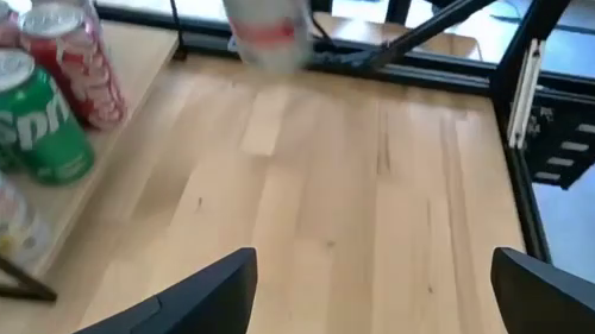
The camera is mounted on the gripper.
Q1. Is 'go left' good advice for getting the gripper to the red can at (x=61, y=38), judging by the camera view?
A1. Yes

Q2. If you kept only the pixel columns with index below width / 2, would the red can at (x=61, y=38) still be visible?
A2. Yes

Q3. If the picture were flipped upside down, would the red can at (x=61, y=38) be above the green can at (x=13, y=98)?
A3. No

Q4. Which of the gripper's sides, right or left, faces away from the green can at (x=13, y=98) from the wrist camera's view?
A4. Right

